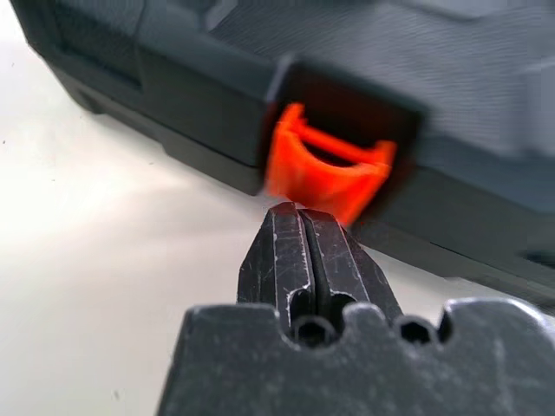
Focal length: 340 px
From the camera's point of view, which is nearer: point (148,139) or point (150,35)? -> point (150,35)
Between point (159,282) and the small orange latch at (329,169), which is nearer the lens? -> small orange latch at (329,169)
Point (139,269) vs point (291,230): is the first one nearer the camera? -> no
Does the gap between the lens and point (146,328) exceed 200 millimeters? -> no
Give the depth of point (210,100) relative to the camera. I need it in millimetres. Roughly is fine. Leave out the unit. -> 90
